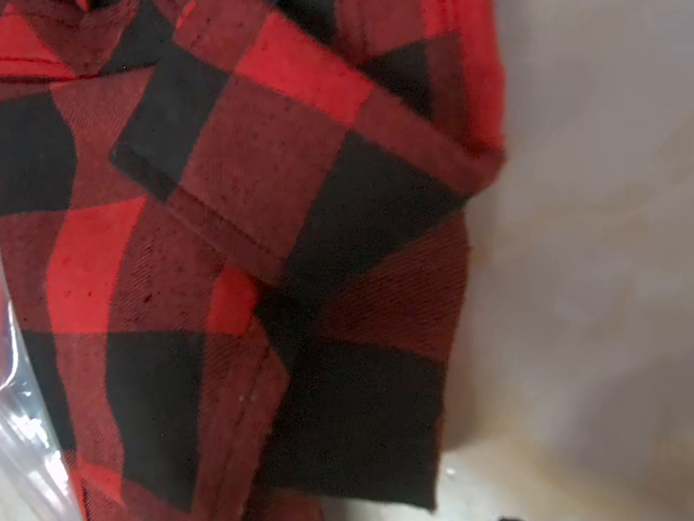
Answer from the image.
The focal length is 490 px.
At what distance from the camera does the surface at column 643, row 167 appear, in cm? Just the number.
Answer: 11.9
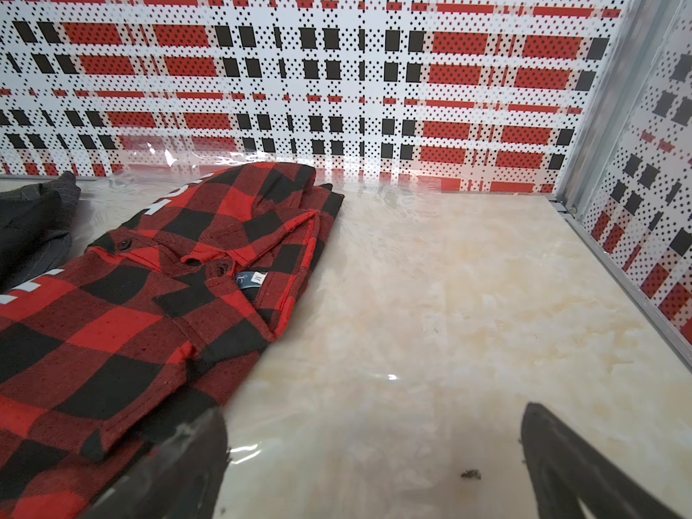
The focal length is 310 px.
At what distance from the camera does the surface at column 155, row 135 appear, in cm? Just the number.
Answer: 50.1
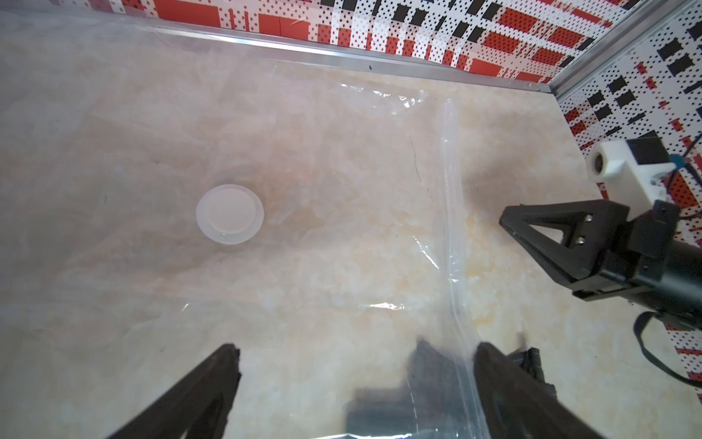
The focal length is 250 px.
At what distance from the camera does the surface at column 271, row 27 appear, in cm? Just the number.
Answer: 34.3
